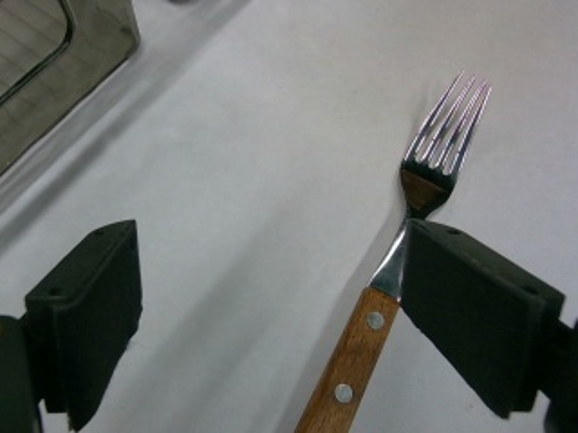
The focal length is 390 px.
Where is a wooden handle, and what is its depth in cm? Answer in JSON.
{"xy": [340, 392], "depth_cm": 13.0}
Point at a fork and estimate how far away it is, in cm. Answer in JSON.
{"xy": [432, 161], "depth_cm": 17.2}
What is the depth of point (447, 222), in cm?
16.3
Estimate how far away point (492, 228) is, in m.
0.163
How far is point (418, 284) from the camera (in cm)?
9.2
